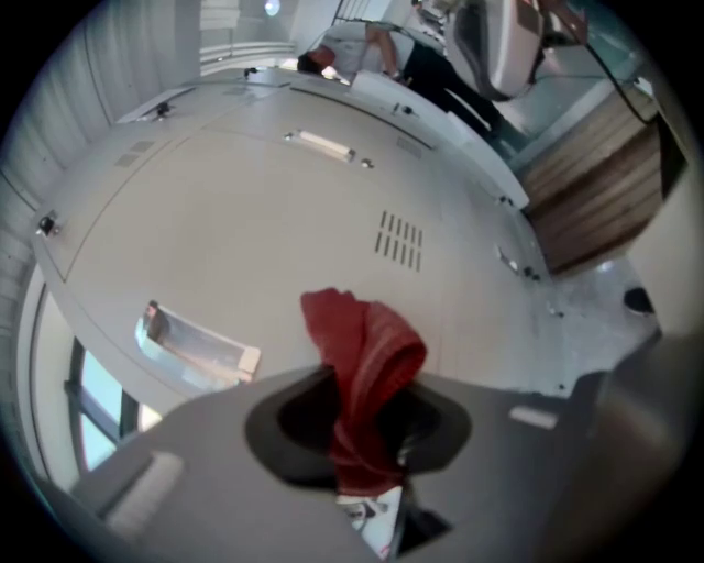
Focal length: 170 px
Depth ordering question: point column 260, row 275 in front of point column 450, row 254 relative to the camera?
Yes.
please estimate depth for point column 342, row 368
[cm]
8.9 centimetres.
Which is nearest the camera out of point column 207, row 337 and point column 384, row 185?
Point column 207, row 337.
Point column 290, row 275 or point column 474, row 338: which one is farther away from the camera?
Point column 474, row 338.
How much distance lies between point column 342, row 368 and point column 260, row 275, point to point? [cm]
9.5 centimetres.
